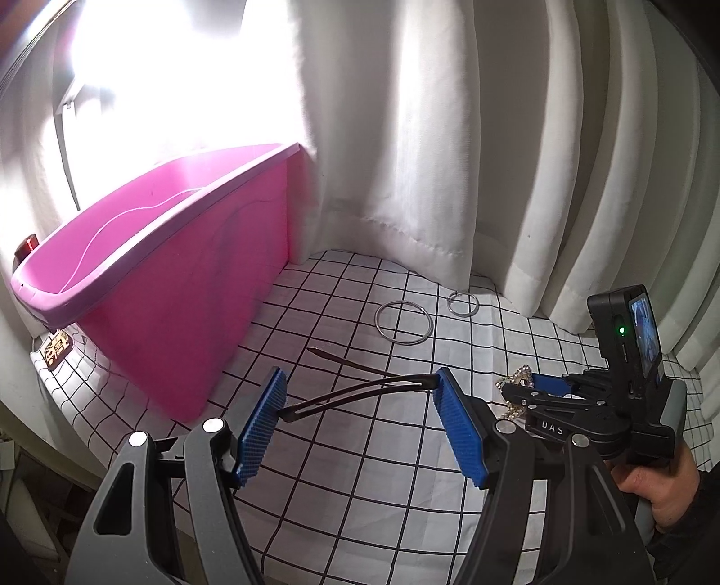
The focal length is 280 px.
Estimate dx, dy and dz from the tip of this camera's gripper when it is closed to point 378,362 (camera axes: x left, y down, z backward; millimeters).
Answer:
(-21, 31, -159)

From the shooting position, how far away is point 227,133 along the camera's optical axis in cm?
37.0

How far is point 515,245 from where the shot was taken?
320mm

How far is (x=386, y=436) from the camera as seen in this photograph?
227 millimetres

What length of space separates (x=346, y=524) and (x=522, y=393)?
0.605 feet

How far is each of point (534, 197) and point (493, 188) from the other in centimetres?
7.4

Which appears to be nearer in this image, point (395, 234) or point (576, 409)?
point (576, 409)

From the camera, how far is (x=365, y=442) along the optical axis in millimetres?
223

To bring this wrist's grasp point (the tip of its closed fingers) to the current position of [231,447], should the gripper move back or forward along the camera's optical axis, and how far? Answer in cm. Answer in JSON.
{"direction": "back", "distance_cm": 6.4}

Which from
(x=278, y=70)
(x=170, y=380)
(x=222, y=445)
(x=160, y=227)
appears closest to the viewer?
(x=222, y=445)

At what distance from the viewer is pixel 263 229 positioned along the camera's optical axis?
0.302 metres

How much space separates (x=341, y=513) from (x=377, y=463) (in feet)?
0.181

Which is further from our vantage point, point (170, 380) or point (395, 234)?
point (395, 234)

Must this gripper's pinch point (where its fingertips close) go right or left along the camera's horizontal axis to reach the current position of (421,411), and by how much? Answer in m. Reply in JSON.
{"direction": "right", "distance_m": 0.059}

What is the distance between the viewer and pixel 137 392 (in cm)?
23.1

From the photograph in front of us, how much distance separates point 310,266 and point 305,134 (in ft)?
0.648

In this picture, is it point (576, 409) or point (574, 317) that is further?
point (574, 317)

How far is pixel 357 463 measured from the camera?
0.208m

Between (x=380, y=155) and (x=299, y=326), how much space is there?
0.254 m

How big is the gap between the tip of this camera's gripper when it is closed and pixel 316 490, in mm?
138

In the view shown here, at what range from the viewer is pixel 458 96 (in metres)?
0.208

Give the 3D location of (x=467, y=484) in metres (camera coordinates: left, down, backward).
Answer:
(-0.093, 0.159, -0.188)

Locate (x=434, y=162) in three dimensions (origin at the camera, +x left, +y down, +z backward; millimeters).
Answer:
(-84, -156, -274)

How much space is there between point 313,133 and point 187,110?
9.54 inches

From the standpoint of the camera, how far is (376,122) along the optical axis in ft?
1.039

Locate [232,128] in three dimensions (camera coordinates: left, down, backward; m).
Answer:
(0.216, -0.296, -0.367)

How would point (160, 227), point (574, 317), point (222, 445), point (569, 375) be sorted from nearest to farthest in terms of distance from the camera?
point (222, 445)
point (160, 227)
point (569, 375)
point (574, 317)
